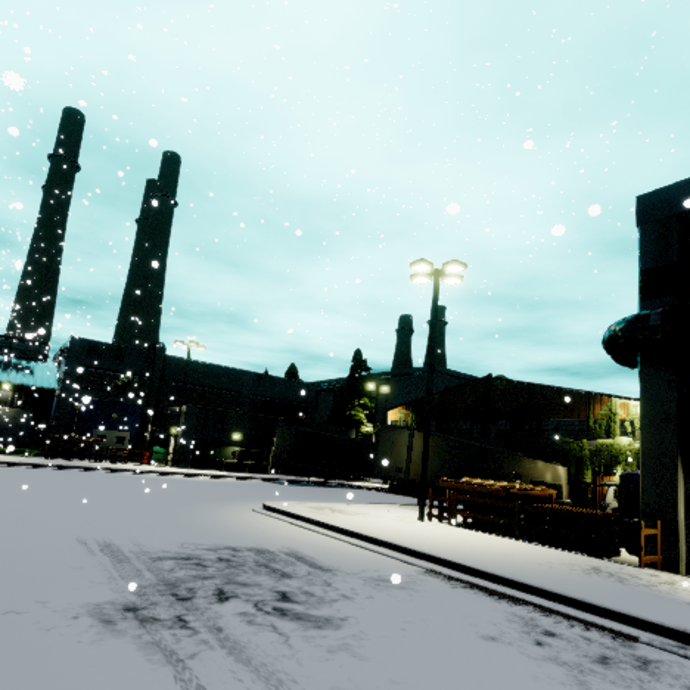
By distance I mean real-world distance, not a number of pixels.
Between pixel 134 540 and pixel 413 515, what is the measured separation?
1172 cm

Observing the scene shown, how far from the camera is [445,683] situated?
4.81m

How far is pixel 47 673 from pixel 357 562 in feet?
23.3

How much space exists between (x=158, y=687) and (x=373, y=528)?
10518 mm

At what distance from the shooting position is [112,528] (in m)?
11.4

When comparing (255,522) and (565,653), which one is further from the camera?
(255,522)

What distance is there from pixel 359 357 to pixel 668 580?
41.9 metres

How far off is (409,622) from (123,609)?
13.1 ft

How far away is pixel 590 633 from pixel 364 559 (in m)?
5.00

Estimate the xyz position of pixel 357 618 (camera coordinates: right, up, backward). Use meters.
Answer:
(0.18, -4.02, -6.58)

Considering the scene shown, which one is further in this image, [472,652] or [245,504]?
[245,504]

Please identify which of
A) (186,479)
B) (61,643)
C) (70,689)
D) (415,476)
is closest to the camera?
(70,689)

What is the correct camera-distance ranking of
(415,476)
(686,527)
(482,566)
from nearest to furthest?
(482,566) < (686,527) < (415,476)

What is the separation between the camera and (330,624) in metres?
6.26

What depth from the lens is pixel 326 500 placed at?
24.3 metres

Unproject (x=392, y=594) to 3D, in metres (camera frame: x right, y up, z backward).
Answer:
(0.84, -4.45, -8.01)

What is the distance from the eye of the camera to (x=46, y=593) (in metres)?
6.31

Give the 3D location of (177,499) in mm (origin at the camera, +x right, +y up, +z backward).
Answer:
(-6833, -6387, -18645)

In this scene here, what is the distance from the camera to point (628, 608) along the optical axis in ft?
24.7

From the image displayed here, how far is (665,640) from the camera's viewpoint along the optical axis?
6.77 metres

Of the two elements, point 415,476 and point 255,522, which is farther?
point 415,476

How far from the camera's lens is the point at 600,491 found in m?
30.4

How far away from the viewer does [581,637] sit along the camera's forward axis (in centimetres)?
675
